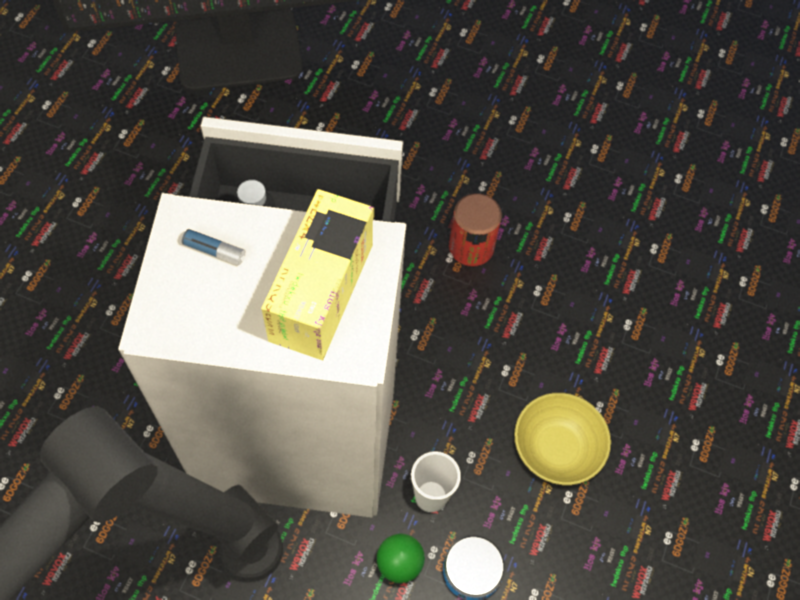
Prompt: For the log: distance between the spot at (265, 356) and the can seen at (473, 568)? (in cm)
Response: 55 centimeters

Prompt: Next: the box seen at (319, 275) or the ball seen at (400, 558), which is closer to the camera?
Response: the box

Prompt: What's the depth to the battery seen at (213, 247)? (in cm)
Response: 102 centimeters

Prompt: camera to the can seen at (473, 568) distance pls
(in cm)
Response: 136 centimeters

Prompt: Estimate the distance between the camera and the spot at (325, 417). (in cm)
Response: 107 centimeters

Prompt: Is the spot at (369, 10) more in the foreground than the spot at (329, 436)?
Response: no

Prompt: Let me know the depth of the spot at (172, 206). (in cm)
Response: 106 centimeters

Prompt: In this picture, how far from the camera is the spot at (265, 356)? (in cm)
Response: 98 centimeters

